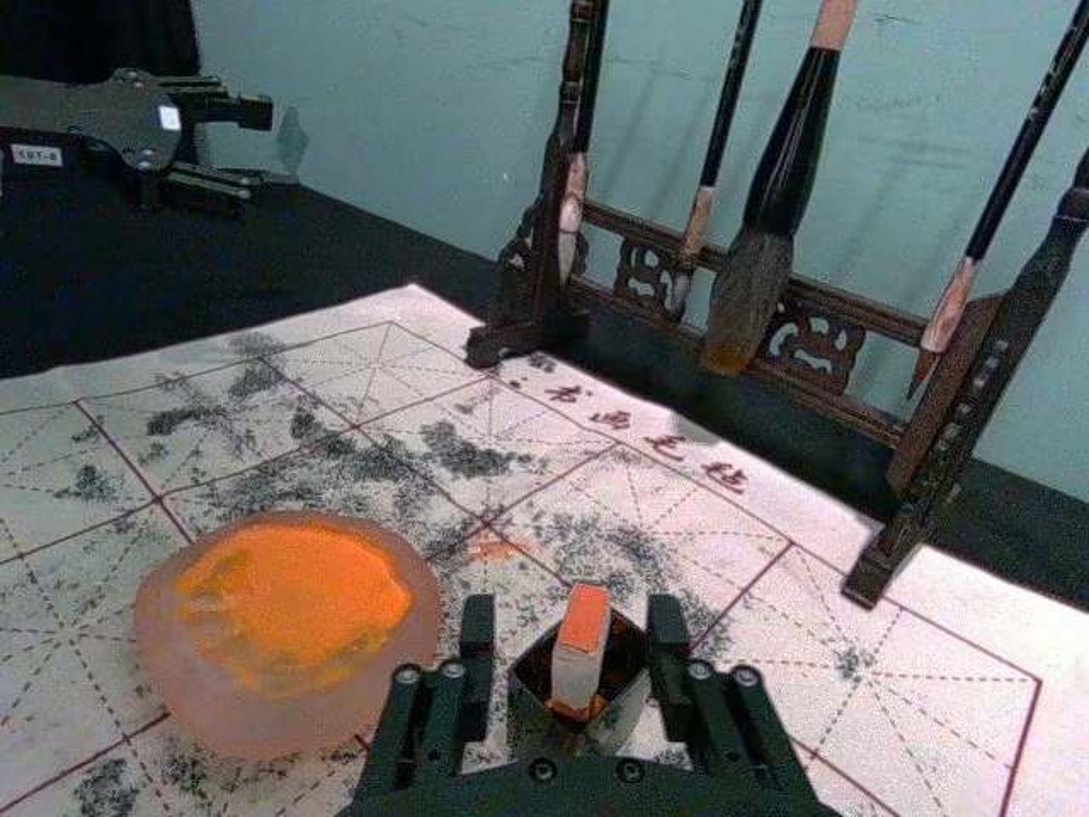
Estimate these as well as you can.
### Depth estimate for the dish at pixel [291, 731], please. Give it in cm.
Maybe 19.0 centimetres.

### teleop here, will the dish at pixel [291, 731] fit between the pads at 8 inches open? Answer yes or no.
yes

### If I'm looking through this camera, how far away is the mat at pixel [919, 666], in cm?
Looks like 25.1 centimetres.

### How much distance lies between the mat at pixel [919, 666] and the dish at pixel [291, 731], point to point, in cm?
Looks like 22.3 centimetres.

